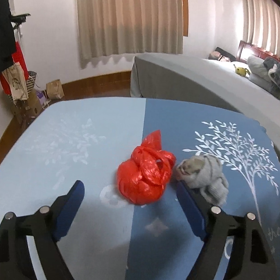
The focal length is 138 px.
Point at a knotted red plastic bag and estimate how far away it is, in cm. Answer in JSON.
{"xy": [144, 176], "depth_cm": 12.7}
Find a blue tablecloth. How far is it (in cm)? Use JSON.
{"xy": [40, 157], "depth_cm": 19.7}
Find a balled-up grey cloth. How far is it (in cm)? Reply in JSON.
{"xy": [205, 176], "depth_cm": 12.4}
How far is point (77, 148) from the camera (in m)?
0.208
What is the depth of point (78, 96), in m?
1.734
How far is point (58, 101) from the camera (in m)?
1.597
